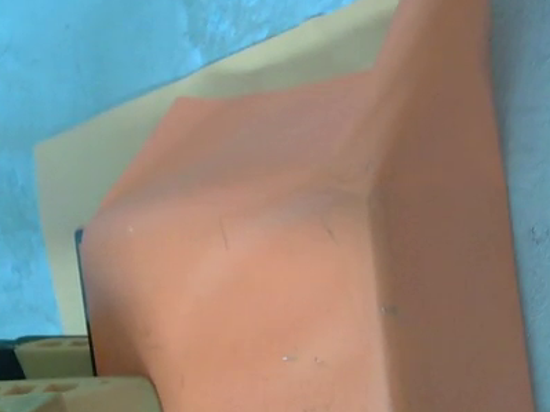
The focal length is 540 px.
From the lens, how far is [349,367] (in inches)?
4.74

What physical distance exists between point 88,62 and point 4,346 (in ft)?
0.621

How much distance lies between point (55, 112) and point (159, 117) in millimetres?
136

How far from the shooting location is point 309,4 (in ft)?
0.698

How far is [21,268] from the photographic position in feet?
1.575

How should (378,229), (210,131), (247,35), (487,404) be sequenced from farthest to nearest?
(247,35)
(210,131)
(487,404)
(378,229)

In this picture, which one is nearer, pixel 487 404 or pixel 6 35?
pixel 487 404

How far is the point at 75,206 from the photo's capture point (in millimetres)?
388

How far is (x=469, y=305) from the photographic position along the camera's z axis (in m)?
0.132

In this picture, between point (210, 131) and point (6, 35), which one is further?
point (6, 35)

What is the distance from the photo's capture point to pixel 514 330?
5.92 inches

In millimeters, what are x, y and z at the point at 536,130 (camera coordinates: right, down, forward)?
(76, -22, 151)

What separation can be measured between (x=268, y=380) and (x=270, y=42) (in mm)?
144

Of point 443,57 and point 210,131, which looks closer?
point 443,57

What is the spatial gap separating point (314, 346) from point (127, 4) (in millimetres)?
252

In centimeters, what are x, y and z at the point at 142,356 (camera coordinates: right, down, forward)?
(-4.5, 5.2, 19.0)

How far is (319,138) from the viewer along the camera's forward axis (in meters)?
0.136

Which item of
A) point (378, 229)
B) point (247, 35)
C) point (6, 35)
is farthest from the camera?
point (6, 35)

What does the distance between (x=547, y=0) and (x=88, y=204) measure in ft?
1.002

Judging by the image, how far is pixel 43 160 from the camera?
422 mm

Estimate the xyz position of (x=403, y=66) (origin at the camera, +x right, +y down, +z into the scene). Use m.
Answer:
(0.028, -0.030, 0.116)

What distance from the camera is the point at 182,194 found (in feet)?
0.545

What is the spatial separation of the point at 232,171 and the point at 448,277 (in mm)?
66
